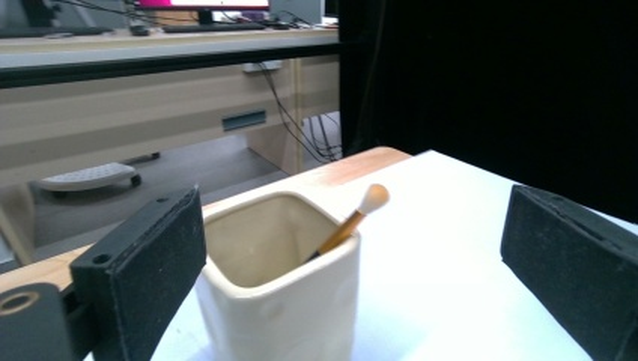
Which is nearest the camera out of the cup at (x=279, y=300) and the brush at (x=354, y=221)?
The nearer one is the cup.

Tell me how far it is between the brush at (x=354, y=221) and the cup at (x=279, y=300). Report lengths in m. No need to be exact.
Just about 0.05 m.

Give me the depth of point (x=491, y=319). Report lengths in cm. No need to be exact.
Roughly 25 cm.

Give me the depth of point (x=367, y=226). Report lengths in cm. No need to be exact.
36 cm from the camera.

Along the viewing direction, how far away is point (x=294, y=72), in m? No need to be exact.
The camera is 1.51 m from point (x=294, y=72).

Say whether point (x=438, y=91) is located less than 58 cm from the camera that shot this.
No

